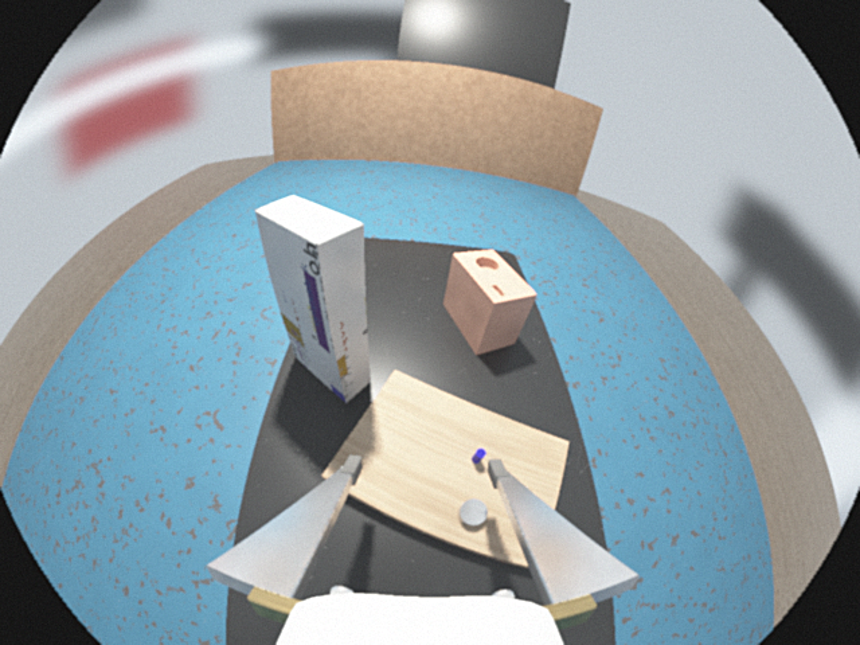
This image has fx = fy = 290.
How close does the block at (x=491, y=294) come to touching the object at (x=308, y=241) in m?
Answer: 0.104
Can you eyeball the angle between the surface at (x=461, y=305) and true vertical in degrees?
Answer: 0
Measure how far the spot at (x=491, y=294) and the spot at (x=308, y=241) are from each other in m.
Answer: 0.157
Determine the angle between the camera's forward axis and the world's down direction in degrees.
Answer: 46
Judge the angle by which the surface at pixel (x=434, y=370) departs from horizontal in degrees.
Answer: 0
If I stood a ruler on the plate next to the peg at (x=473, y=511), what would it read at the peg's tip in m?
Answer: 0.008
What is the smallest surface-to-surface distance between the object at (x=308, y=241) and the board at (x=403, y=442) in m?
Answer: 0.017
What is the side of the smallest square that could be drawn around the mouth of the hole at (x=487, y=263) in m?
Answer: 0.024
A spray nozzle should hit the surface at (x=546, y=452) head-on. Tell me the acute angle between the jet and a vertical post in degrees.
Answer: 0
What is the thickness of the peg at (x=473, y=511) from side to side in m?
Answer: 0.018
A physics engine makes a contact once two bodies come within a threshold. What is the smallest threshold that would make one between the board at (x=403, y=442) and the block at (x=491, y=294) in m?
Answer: 0.064
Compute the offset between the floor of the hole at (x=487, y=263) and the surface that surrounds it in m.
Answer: 0.010
